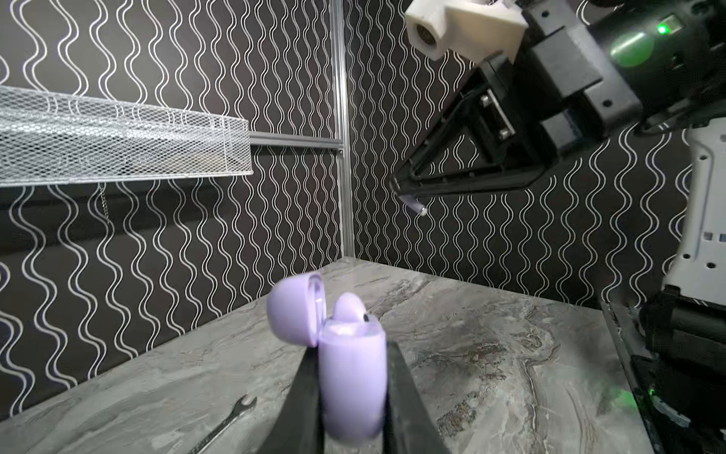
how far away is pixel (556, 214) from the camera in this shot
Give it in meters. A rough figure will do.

0.60 meters

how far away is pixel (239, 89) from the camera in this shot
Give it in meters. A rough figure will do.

0.65 meters

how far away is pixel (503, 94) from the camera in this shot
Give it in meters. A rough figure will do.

0.13 meters

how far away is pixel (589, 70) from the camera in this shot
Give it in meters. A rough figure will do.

0.10 meters

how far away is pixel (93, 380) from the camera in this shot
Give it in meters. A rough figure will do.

0.42 meters

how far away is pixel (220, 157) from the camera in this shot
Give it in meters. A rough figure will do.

0.49 meters

